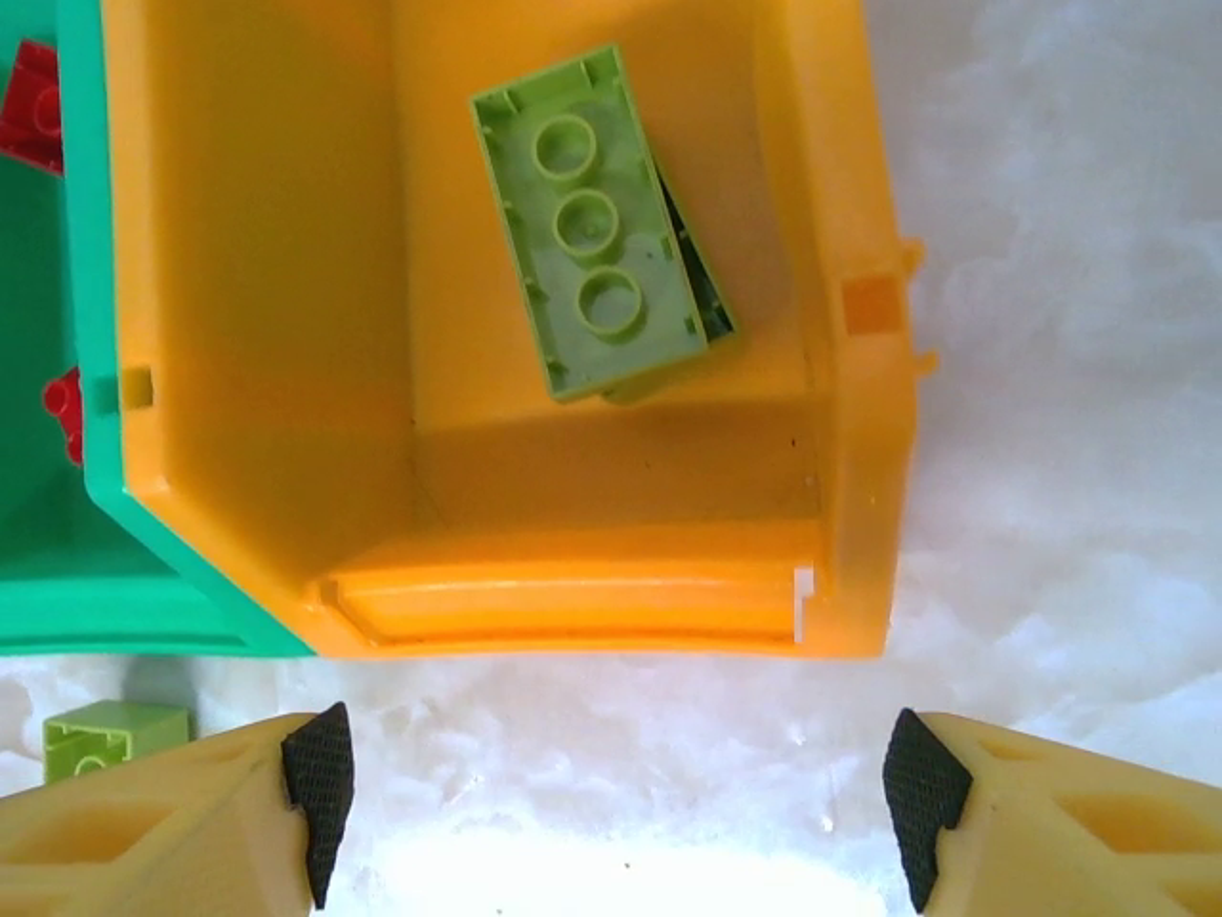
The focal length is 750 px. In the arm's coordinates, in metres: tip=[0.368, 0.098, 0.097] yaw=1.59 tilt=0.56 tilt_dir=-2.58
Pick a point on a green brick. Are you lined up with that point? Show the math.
Green brick: pixel (594, 230)
Spot straight below the gripper: (699, 656)
Gap right in the image ≈ -0.020 m
Gap up in the image ≈ 0.083 m
Image right, in the arm's axes = (cos(yaw), sin(yaw)) = (cos(1.59), sin(1.59)) = (-0.019, 1.000)
Image up, in the arm's axes = (-sin(yaw), cos(yaw)) = (-1.000, -0.019)
Move = gap right · image right + gap up · image up = -0.020 · (-0.019, 1.000) + 0.083 · (-1.000, -0.019) = (-0.083, -0.022) m
New position = tip + move = (0.368, 0.098) + (-0.083, -0.022) = (0.285, 0.076) m
Length of the move = √((-0.083)² + (-0.022)²) = 0.086 m
Lined up (within 0.02 m)? 0.086 ≥ 0.02, so no
